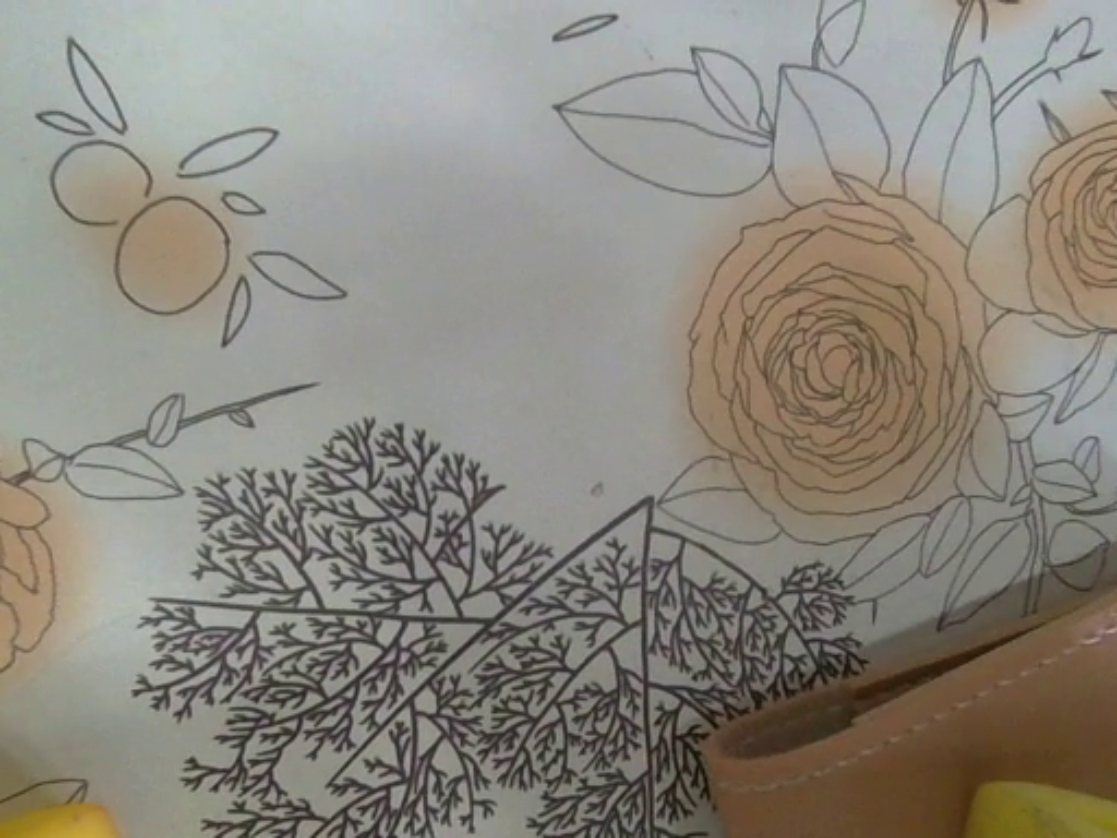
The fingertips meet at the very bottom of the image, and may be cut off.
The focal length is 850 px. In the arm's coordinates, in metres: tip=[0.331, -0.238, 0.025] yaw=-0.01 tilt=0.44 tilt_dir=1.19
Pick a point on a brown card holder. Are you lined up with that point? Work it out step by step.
Brown card holder: pixel (847, 784)
Going straight down, the gripper lands at: (526, 809)
Error right in the image ~ 0.035 m
Error up in the image ~ 0.004 m
Image right, in the arm's axes = (cos(yaw), sin(yaw)) = (cos(-0.01), sin(-0.01)) = (1.000, -0.010)
Image up, in the arm's axes = (-sin(yaw), cos(yaw)) = (0.010, 1.000)
Move = error right * image right + error up * image up = 0.035 * (1.000, -0.010) + 0.004 * (0.010, 1.000) = (0.035, 0.004) m
New position = tip + move = (0.331, -0.238) + (0.035, 0.004) = (0.366, -0.234) m
Length of the move = sqrt(0.035**2 + 0.004**2) = 0.035 m
Lined up (within 0.02 m)? 0.035 >= 0.02, so no
